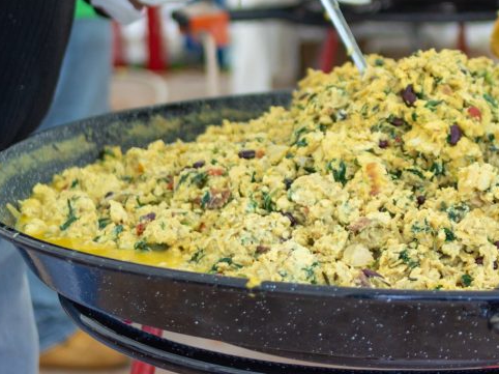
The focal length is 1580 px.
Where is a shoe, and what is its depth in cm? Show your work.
Location: (82, 355)
Edge pixels: (40, 354), (130, 361)
Size in the image = √((130 − 40)² + (361 − 354)²) = 90 px
Actual size ≈ 16.2 cm
Distance = focal length × actual size ÷ size in the image = 1580 × 16.2 ÷ 90 = 284.4 cm
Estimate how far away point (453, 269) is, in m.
1.545
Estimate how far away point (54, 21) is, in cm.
189.7
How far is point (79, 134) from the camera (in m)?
1.860
